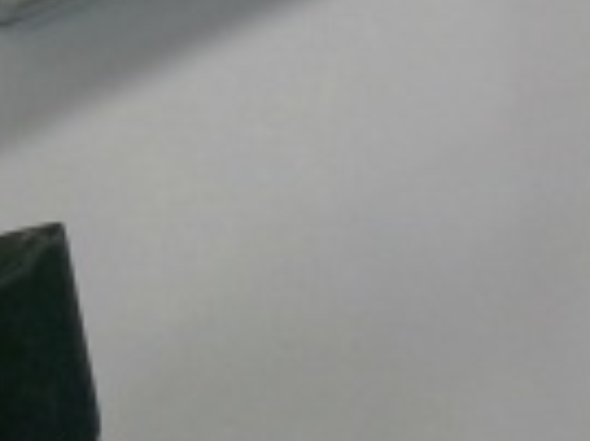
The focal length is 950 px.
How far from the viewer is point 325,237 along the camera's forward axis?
0.655ft

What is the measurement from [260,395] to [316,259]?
0.033m

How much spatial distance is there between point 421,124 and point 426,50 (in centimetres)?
2.8

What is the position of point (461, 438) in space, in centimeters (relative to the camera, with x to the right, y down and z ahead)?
(2.9, 3.8, 16.2)

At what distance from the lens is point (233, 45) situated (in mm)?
249

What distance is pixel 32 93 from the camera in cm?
24.8

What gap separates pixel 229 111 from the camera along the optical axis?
232 mm

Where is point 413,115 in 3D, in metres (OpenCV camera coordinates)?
(0.028, -0.024, 0.221)

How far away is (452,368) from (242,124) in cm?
8.5

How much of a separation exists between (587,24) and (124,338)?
136mm

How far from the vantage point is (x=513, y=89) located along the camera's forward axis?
0.730ft

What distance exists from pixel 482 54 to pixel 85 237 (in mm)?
103

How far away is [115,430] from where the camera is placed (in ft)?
0.578

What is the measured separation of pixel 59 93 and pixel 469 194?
10.7 centimetres

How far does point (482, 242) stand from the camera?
0.630 ft

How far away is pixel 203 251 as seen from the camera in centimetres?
20.2

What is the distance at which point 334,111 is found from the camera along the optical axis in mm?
226

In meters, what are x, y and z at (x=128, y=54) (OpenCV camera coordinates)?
(-0.040, -0.041, 0.252)
